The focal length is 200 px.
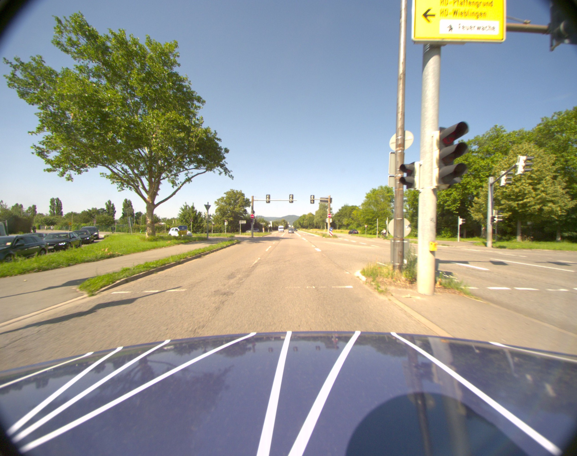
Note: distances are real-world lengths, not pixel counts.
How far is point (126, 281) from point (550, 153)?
127 ft

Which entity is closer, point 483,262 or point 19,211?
point 483,262

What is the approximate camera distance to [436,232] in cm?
448

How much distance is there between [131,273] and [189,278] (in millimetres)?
2173

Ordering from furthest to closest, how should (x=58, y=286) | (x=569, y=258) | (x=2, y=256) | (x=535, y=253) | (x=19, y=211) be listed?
(x=19, y=211), (x=535, y=253), (x=569, y=258), (x=2, y=256), (x=58, y=286)

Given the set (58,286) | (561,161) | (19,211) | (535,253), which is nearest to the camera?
(58,286)

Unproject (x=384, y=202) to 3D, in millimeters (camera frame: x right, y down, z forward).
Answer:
(25952, -7548, 55251)

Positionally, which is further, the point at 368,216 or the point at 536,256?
the point at 368,216

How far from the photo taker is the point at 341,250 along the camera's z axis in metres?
14.4

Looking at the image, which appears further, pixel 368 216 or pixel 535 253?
pixel 368 216

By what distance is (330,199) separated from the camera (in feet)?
105

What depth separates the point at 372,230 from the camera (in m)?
54.8

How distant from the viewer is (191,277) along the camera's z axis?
7102 mm

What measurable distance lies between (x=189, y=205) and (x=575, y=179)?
199ft

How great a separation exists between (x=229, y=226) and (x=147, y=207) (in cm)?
3678

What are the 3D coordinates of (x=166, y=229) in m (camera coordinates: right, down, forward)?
(-33.01, -0.34, 54.31)

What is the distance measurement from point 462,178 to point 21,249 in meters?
17.4

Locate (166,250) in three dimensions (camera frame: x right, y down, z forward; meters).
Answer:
(-8.86, 1.44, 14.61)

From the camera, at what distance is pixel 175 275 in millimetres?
7466

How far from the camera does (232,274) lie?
734 centimetres

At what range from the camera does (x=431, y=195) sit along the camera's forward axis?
4.24 m

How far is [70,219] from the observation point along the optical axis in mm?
68461

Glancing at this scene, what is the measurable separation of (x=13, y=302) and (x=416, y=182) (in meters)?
9.98
